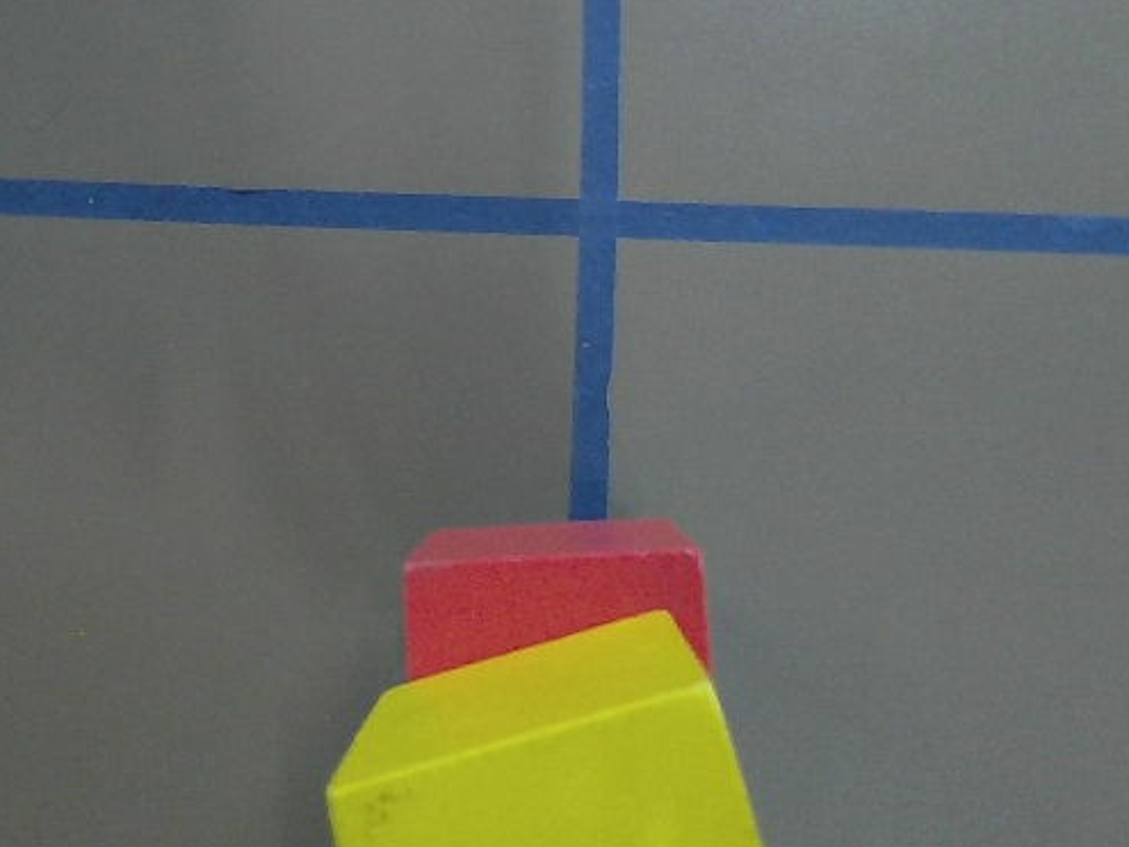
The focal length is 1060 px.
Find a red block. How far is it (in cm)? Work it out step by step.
Pixel: (496, 587)
Opposite edges: (406, 603), (703, 592)
Size in the image = sqrt((703 - 406)^2 + (603 - 592)^2) = 297 px
Actual size: about 5.0 cm
Depth = focal length * actual size / size in the image = 1060 * 5.0 / 297 = 17.8 cm
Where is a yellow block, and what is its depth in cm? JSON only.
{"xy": [571, 747], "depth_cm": 14.0}
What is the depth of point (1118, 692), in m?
0.27
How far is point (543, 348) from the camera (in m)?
0.28
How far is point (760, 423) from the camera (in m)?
0.28
